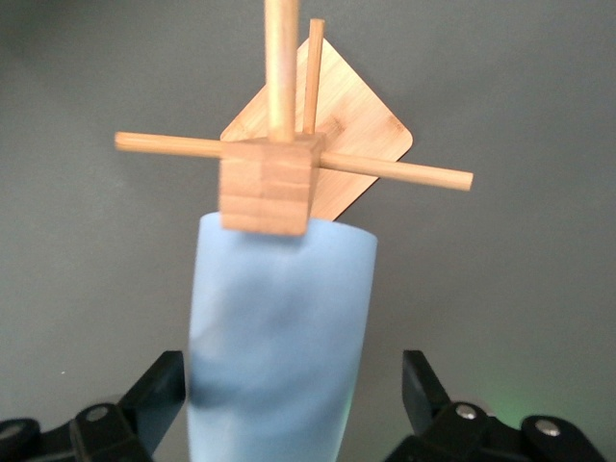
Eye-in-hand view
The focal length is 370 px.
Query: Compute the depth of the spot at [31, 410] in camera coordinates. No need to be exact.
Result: 55 cm or so.
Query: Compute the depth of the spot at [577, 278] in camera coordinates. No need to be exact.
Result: 47 cm or so.
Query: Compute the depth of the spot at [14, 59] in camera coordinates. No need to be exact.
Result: 42 cm or so.
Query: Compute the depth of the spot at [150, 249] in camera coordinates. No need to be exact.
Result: 48 cm or so.
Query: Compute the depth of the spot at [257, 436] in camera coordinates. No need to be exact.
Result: 13 cm or so.
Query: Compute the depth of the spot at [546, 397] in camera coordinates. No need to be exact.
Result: 51 cm or so.
